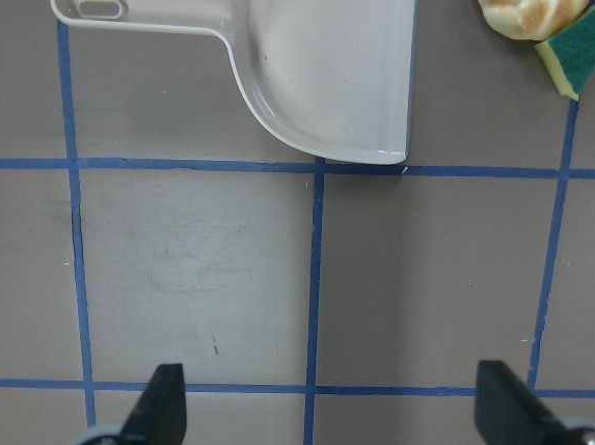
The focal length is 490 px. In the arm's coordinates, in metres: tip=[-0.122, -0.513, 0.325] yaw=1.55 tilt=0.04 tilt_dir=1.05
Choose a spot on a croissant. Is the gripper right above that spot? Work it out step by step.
Croissant: pixel (520, 20)
Spot straight below the gripper: (303, 213)
Error right in the image ≈ 0.192 m
Error up in the image ≈ 0.169 m
Image right, in the arm's axes = (cos(yaw), sin(yaw)) = (cos(1.55), sin(1.55)) = (0.021, 1.000)
Image up, in the arm's axes = (-sin(yaw), cos(yaw)) = (-1.000, 0.021)
Move = error right × image right + error up × image up = 0.192 × (0.021, 1.000) + 0.169 × (-1.000, 0.021) = (-0.165, 0.196) m
Goal = tip + move = (-0.122, -0.513) + (-0.165, 0.196) = (-0.287, -0.317) m
Length of the move = √((-0.165)² + 0.196²) = 0.256 m
Lined up (within 0.02 m)? 0.256 ≥ 0.02, so no
